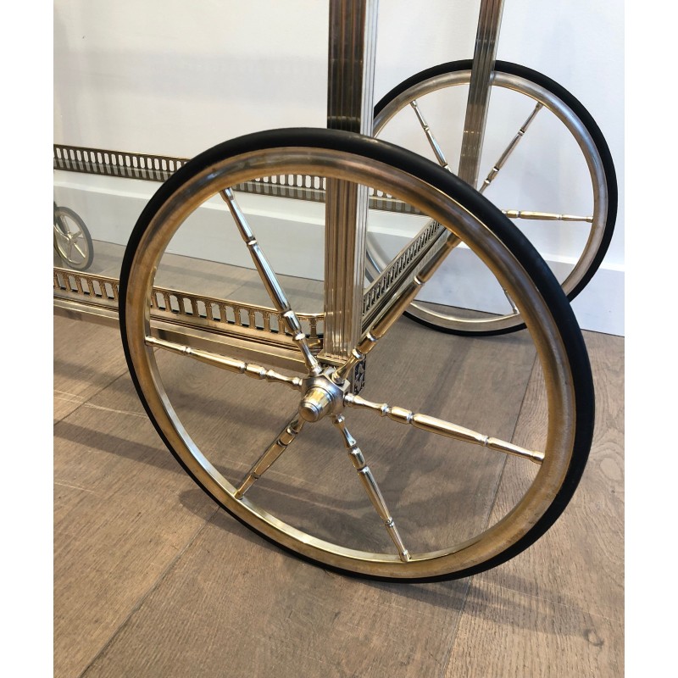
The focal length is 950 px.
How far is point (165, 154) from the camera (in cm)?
92.3
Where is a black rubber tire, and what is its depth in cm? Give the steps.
Pixel: (472, 206)
Edge pixels: (197, 155), (587, 443)
Span in the image = √((587 - 197)² + (443 - 155)²) = 485 px
Physical span ≈ 30.1 cm
Distance = focal length × physical span / span in the image = 950 × 30.1 / 485 = 59.0 cm
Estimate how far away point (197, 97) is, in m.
0.963
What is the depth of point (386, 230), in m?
0.817
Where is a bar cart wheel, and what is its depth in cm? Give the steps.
Pixel: (336, 376)
Edge pixels: (163, 183), (530, 542)
Span in the image = √((530 - 163)² + (542 - 183)²) = 513 px
Physical span ≈ 36.1 cm
Distance = focal length × physical span / span in the image = 950 × 36.1 / 513 = 66.9 cm
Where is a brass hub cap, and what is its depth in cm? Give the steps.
Pixel: (320, 398)
Edge pixels: (302, 419), (334, 383)
Span in the image = √((334 - 302)² + (419 - 383)²) = 48 px
Physical span ≈ 3.4 cm
Distance = focal length × physical span / span in the image = 950 × 3.4 / 48 = 67.3 cm
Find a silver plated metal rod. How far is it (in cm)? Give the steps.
Pixel: (441, 427)
Edge pixels: (344, 397), (542, 458)
Span in the image = √((542 - 344)² + (458 - 397)²) = 207 px
Physical span ≈ 14.4 cm
Distance = focal length × physical span / span in the image = 950 × 14.4 / 207 = 66.1 cm
